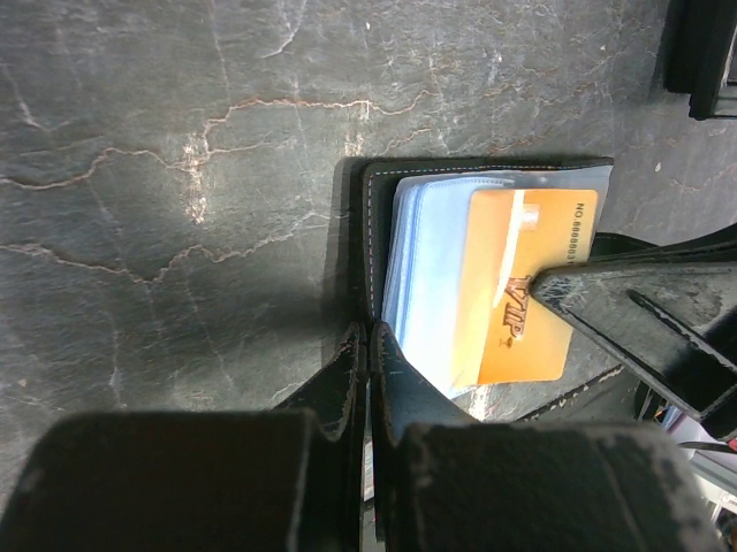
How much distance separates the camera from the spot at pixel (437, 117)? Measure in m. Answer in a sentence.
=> From the lens, the spot at pixel (437, 117) is about 0.147m away.
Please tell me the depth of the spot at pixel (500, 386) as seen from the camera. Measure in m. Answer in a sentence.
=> The depth of the spot at pixel (500, 386) is 0.239m.
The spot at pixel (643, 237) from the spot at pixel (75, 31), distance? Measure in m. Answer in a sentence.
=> The spot at pixel (643, 237) and the spot at pixel (75, 31) sit about 0.316m from each other.
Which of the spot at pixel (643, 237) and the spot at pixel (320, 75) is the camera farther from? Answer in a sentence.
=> In this photo, of the spot at pixel (643, 237) and the spot at pixel (320, 75), the more distant one is the spot at pixel (643, 237).
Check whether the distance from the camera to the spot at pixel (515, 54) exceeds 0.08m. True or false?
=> True.
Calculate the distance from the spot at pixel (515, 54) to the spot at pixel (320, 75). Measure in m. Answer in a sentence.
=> Going straight from the spot at pixel (515, 54) to the spot at pixel (320, 75) covers 0.082m.
